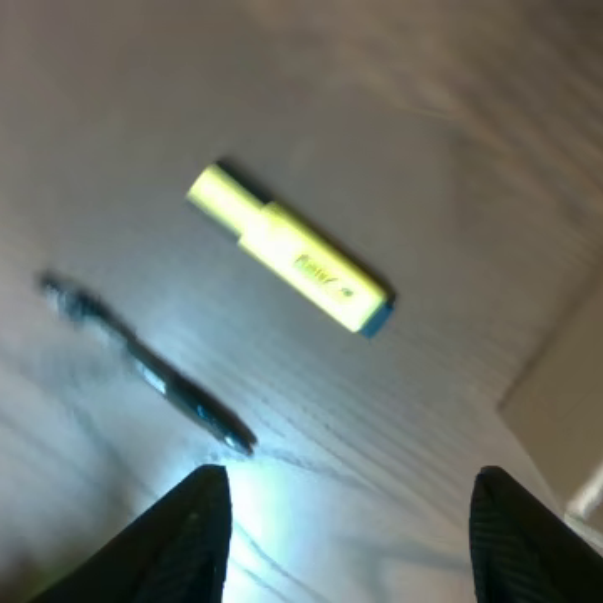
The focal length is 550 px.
For someone opposite the camera, to bring the pen seen at (82, 309) closer to the highlighter seen at (280, 242), should I say move it to your right or left? Answer: Left
Which side of the image, left or right, is nearer to the pen seen at (82, 309)? Answer: Left
